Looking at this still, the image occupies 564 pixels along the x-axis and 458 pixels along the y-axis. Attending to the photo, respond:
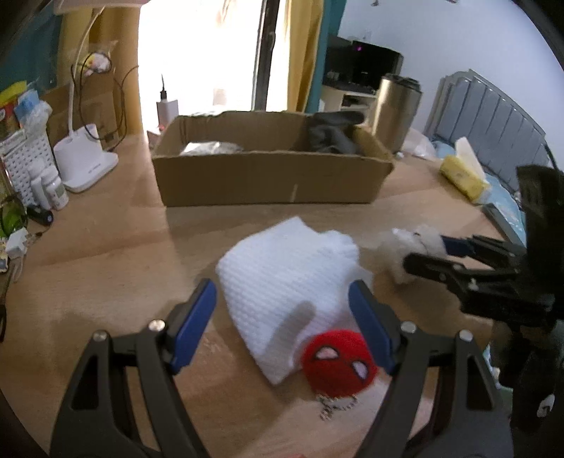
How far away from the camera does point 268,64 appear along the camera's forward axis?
99.2 centimetres

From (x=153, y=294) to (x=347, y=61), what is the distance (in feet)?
6.48

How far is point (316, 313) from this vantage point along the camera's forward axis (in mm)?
134

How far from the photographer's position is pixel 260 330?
0.12 meters

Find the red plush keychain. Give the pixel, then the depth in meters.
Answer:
(340, 359), 0.109 meters

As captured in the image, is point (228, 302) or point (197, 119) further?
point (197, 119)

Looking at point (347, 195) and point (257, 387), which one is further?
point (347, 195)

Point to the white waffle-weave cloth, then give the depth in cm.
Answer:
(285, 282), 13.9 cm

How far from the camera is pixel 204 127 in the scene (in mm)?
265

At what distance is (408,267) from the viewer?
6.01 inches

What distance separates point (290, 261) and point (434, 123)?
222.8 cm

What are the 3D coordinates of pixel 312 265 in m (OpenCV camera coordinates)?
(0.022, 0.027, 0.150)

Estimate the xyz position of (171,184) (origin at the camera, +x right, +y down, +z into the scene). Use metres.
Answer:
(-0.108, -0.044, 0.193)

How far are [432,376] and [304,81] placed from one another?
114.9 cm

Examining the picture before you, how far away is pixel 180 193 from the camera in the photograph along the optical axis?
20.5 centimetres

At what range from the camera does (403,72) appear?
4.462 feet

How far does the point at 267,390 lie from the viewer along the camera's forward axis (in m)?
0.11

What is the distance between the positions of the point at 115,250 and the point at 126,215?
0.05 m
